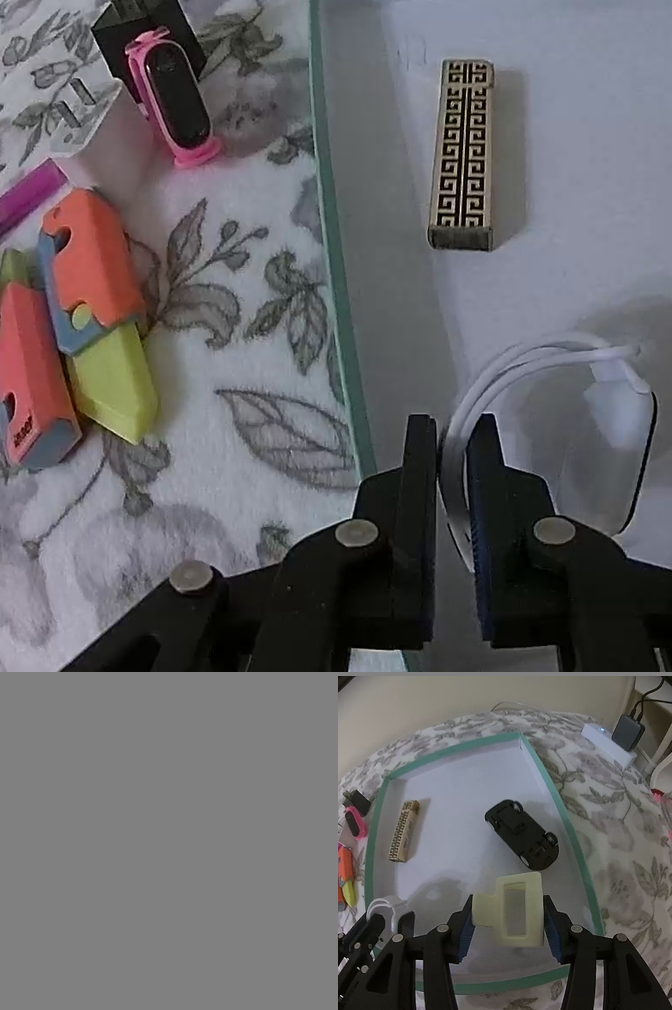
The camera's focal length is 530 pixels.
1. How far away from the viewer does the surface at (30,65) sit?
11.7 inches
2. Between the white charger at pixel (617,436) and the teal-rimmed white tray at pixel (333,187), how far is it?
4.9 inches
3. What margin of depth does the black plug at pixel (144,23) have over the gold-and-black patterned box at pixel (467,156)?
1.1 inches
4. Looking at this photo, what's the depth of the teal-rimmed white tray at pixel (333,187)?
7.1 inches
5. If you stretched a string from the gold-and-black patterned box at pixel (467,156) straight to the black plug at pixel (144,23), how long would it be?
6.3 inches
